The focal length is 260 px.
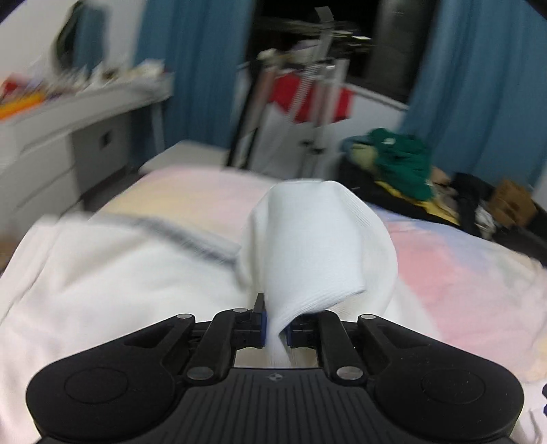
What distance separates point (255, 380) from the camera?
59 mm

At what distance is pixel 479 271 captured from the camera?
43.4 cm

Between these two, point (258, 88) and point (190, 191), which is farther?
point (258, 88)

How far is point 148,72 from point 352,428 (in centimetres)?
171.5

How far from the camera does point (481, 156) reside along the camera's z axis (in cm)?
126.7

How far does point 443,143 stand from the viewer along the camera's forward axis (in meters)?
1.309

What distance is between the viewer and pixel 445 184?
1.273 meters

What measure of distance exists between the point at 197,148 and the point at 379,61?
1283 millimetres

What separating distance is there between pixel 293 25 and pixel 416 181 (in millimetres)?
1522

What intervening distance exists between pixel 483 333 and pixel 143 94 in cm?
166.6

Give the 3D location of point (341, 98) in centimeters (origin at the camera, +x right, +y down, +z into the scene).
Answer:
(31.4, -67.1, 107.6)

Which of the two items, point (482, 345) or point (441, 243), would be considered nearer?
point (482, 345)

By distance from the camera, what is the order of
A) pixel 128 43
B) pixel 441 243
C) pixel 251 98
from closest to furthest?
pixel 441 243 < pixel 251 98 < pixel 128 43

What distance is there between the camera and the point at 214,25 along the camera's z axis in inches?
44.30

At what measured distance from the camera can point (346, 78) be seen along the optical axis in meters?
1.334

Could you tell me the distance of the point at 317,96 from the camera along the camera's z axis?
100.8 centimetres

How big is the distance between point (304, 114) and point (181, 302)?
1.105m

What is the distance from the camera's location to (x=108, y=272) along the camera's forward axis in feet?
0.707

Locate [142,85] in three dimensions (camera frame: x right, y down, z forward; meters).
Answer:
(-0.730, -0.826, 1.069)

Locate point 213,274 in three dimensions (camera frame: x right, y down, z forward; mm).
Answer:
(-69, 41, 274)

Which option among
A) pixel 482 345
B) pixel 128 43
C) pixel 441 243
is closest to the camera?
pixel 482 345

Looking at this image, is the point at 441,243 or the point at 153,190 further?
the point at 441,243

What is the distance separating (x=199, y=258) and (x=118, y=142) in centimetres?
176.4
